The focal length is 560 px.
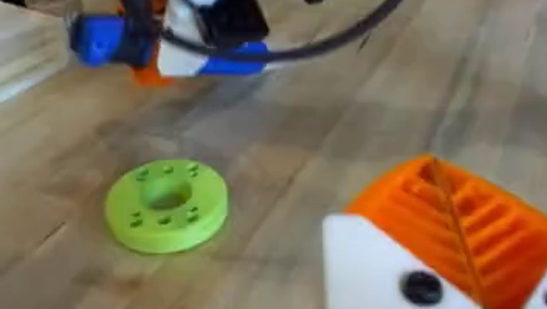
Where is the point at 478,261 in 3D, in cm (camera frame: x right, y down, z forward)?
(4.6, 2.4, 12.4)

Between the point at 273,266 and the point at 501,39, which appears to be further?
the point at 501,39

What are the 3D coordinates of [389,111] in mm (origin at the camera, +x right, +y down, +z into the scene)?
(112, -42, 539)

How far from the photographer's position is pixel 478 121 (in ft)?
1.707

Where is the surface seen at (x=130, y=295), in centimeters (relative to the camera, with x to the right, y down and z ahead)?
(-9.2, 9.1, 36.8)

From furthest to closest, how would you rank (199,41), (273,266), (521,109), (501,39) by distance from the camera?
(501,39) > (521,109) > (199,41) > (273,266)

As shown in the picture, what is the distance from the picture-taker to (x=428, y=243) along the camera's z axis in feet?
0.426

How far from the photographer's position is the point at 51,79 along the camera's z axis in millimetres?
600

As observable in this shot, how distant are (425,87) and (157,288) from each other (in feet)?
1.127

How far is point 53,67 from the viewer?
0.611 m

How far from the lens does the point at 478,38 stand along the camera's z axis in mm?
665

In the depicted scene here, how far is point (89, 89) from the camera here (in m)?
0.584

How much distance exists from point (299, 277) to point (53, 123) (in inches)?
11.60

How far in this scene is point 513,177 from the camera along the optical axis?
0.454 metres

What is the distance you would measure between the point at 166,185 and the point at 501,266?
1.110ft

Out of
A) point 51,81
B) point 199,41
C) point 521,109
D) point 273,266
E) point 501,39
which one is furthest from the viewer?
point 501,39

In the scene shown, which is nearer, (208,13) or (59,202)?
(208,13)

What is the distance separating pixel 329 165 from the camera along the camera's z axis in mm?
473

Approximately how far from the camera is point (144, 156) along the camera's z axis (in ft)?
1.608

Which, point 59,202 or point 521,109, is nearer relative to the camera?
point 59,202

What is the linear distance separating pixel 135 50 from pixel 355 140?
202 mm

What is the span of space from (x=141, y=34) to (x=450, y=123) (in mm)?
285

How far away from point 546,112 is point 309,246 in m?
0.289
